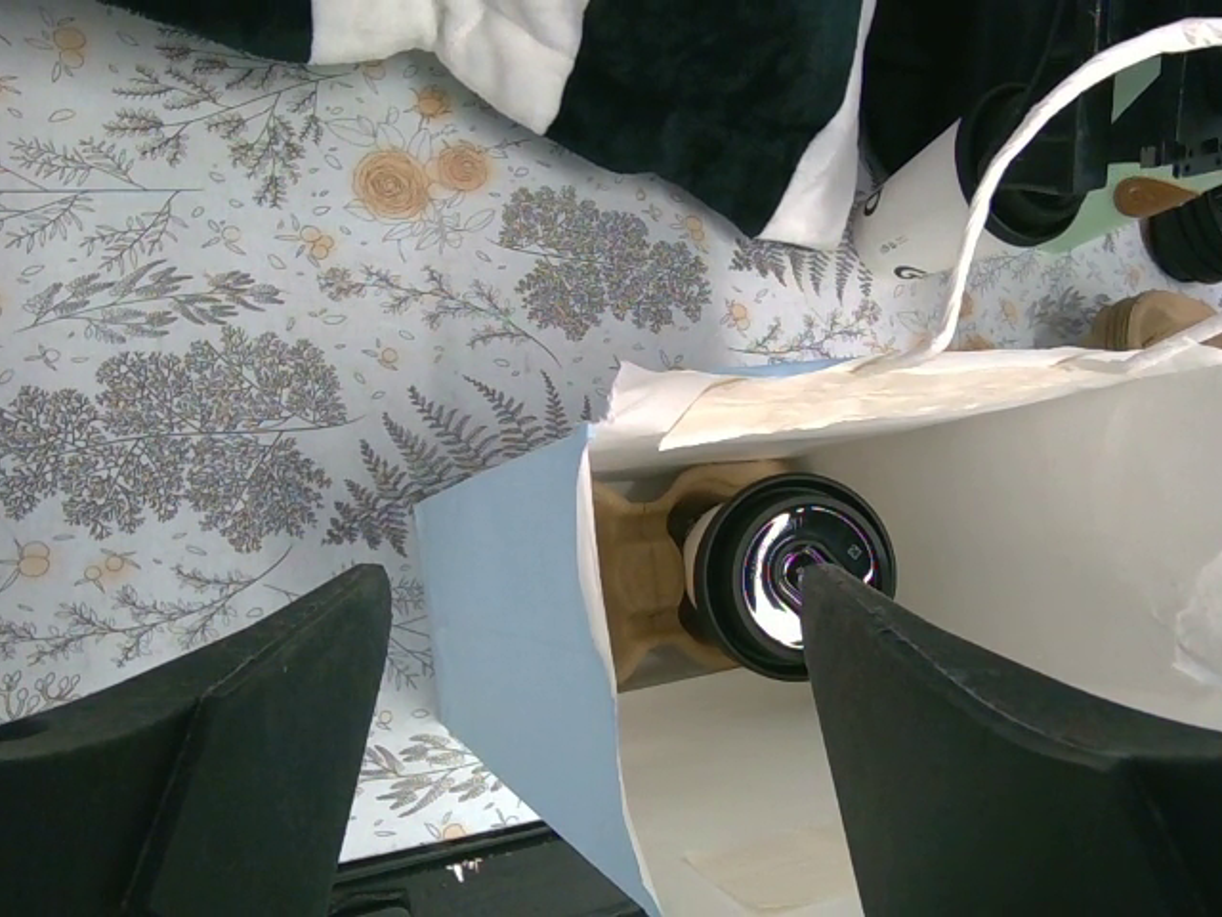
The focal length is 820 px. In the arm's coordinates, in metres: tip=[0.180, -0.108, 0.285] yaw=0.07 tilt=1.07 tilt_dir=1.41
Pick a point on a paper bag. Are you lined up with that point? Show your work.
Paper bag: pixel (1054, 469)
Spot straight below the gripper: (392, 584)
Offset right in the image ~ 0.207 m
Offset up in the image ~ 0.040 m
Image right, in the arm's axes = (cos(yaw), sin(yaw)) = (cos(0.07), sin(0.07)) = (0.998, 0.070)
Image up, in the arm's axes = (-sin(yaw), cos(yaw)) = (-0.070, 0.998)
Move = offset right * image right + offset up * image up = 0.207 * (0.998, 0.070) + 0.040 * (-0.070, 0.998) = (0.204, 0.054) m
Goal = tip + move = (0.180, -0.108) + (0.204, 0.054) = (0.384, -0.054) m
Length of the move = sqrt(0.204**2 + 0.054**2) = 0.211 m
Lined up (within 0.02 m)? 0.211 >= 0.02, so no
